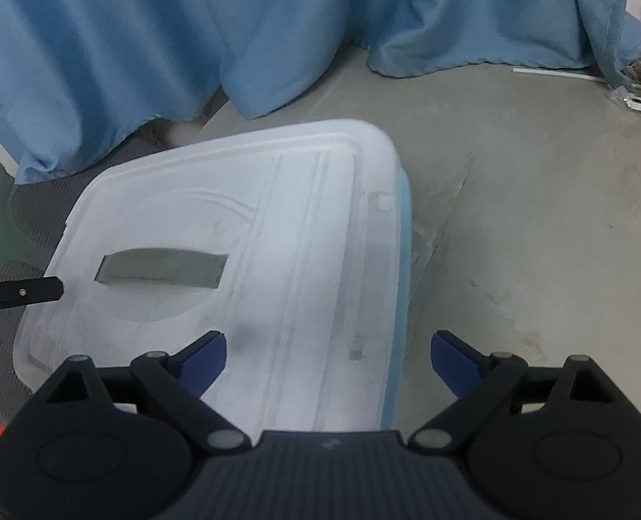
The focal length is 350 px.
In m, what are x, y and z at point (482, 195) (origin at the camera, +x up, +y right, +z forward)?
(0.078, 0.195, 0.388)

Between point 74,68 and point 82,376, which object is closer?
point 82,376

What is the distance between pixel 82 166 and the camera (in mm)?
712

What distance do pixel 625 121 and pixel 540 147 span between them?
0.199 meters

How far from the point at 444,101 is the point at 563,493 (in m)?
0.556

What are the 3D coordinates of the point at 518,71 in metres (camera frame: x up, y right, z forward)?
(0.331, 0.344, 0.481)

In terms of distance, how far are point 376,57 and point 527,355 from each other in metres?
0.508

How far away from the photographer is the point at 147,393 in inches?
2.80

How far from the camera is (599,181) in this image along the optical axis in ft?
1.130

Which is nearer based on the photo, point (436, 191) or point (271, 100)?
point (436, 191)

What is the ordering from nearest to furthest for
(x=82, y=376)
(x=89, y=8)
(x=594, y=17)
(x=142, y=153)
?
(x=82, y=376), (x=594, y=17), (x=89, y=8), (x=142, y=153)

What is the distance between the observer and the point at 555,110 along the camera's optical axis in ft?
1.378

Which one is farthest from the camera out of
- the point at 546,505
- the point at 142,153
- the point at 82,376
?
the point at 142,153

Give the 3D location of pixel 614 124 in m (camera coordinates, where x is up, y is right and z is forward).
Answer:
(0.210, 0.454, 0.375)

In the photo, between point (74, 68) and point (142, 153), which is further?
point (142, 153)

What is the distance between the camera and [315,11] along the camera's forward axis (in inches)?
16.80

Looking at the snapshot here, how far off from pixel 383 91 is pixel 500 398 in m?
0.568

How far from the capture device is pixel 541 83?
1.491 ft

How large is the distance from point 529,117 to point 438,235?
26.1cm

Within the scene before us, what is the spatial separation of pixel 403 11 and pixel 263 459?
608 millimetres

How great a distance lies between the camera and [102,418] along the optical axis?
0.183 ft

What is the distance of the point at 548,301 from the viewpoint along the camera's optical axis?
0.304 metres

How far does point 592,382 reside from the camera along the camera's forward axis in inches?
2.62
